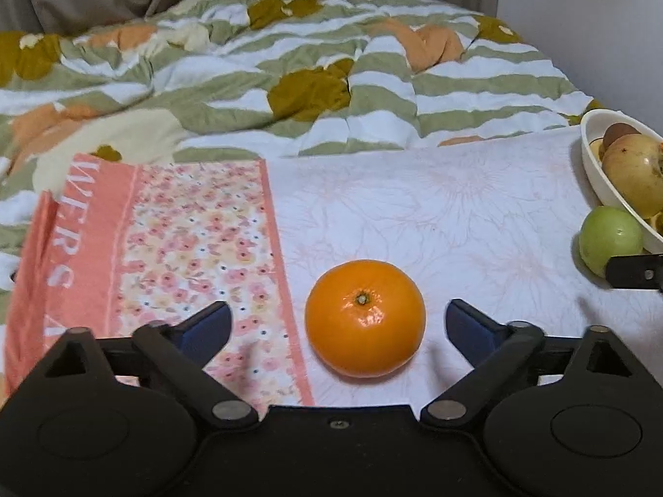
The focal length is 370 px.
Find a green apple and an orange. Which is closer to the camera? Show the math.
Green apple: pixel (609, 233), depth ≈ 19.7 cm
Orange: pixel (364, 314), depth ≈ 15.6 cm
Comparison: 15.6 < 19.7
Closer to the camera: orange
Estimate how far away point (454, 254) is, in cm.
23.1
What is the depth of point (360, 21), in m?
0.85
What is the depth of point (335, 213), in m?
0.25
